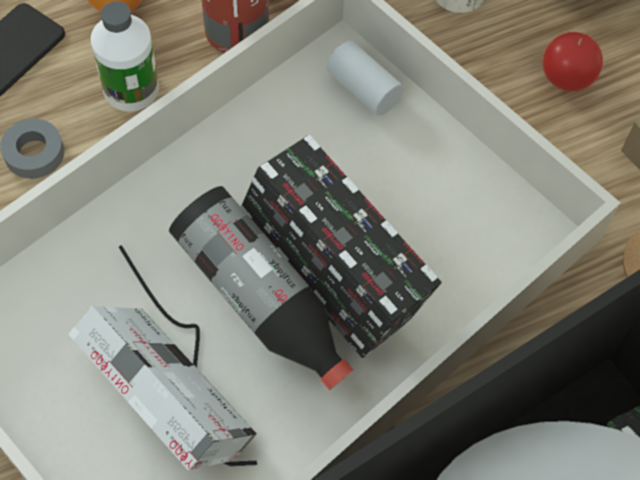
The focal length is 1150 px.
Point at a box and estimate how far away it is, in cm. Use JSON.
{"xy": [339, 244], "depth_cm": 104.2}
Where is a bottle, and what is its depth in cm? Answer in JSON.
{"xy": [259, 283], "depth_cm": 104.3}
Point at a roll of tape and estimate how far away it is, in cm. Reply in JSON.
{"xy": [27, 135], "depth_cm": 123.5}
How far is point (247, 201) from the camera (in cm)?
110.4
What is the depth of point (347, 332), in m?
1.094
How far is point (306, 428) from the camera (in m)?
1.101
